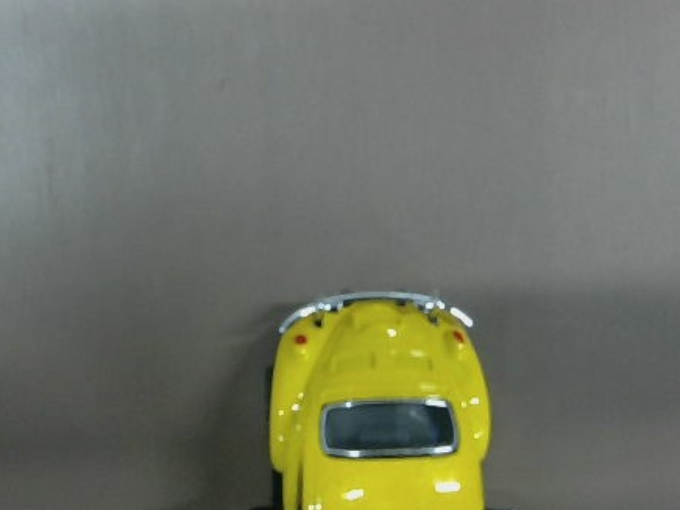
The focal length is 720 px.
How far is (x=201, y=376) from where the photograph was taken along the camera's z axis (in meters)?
0.169

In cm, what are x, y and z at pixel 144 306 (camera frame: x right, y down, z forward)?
(-4.6, 1.2, 16.7)

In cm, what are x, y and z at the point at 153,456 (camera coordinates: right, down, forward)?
(-4.5, 4.8, 17.1)

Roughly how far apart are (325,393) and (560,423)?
6.7 centimetres

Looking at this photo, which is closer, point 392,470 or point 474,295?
point 392,470

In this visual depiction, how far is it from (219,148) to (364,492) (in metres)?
0.082

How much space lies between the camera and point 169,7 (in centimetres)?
16.2

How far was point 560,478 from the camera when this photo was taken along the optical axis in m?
0.175

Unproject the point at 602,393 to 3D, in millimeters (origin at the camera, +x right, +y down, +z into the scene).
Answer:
(63, 34, 174)

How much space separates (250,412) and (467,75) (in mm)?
93

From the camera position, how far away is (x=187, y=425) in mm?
170

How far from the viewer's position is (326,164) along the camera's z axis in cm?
16.6

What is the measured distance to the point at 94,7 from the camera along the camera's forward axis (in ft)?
0.529

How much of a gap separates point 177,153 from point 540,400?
0.340 ft

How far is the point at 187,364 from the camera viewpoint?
16.9 cm

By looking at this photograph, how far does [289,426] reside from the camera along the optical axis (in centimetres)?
14.7

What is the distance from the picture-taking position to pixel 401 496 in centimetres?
13.4

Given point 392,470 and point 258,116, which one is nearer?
point 392,470

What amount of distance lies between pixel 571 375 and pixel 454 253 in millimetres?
41

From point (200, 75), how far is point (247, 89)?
1.1cm

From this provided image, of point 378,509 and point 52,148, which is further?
point 52,148
